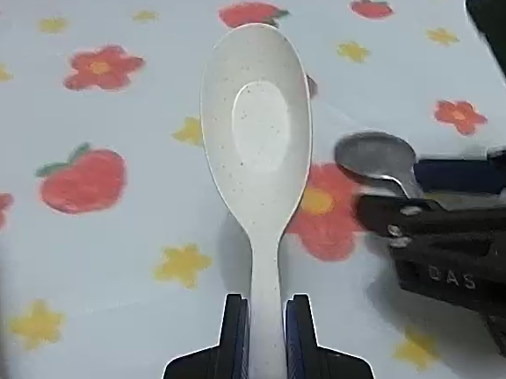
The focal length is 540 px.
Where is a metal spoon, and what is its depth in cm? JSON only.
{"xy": [379, 156], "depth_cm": 29.4}
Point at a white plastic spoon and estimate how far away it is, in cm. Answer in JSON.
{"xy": [256, 121], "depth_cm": 16.0}
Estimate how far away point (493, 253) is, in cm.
15.4
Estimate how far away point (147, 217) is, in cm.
26.6
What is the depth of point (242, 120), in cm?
16.0
